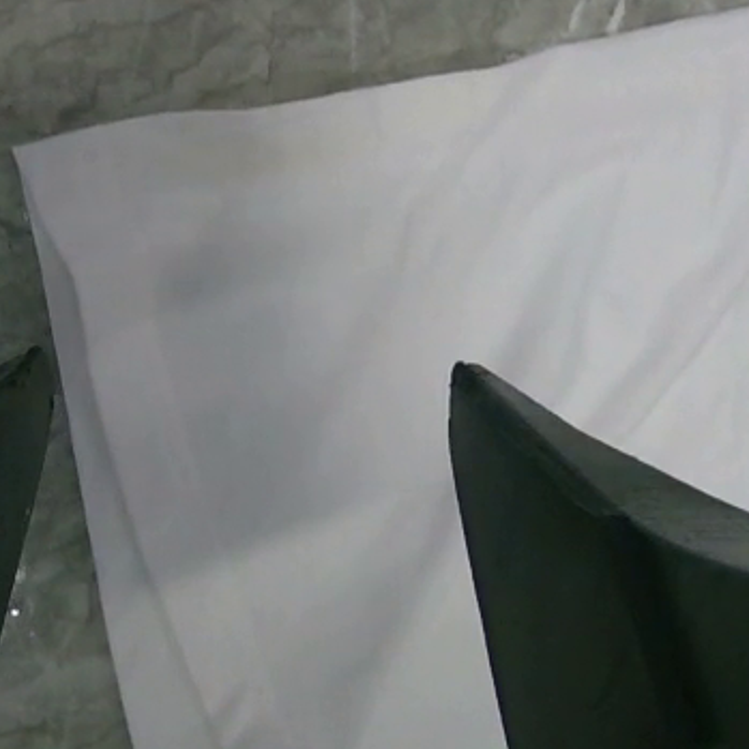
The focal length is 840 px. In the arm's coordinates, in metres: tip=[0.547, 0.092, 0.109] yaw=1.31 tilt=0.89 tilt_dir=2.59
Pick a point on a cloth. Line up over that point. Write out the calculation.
Cloth: at (692, 230)
Going straight down, the gripper lands at: (155, 330)
Offset right in the image ≈ 0.190 m
Offset up in the image ≈ 0.030 m
Image right, in the arm's axes = (cos(yaw), sin(yaw)) = (cos(1.31), sin(1.31)) = (0.258, 0.966)
Image up, in the arm's axes = (-sin(yaw), cos(yaw)) = (-0.966, 0.258)
Move = offset right × image right + offset up × image up = 0.190 × (0.258, 0.966) + 0.030 × (-0.966, 0.258) = (0.020, 0.191) m
Goal = tip + move = (0.547, 0.092) + (0.020, 0.191) = (0.567, 0.283) m
Distance to move = √(0.020² + 0.191²) = 0.192 m
Already lined up (within 0.02 m)? 0.192 ≥ 0.02, so no
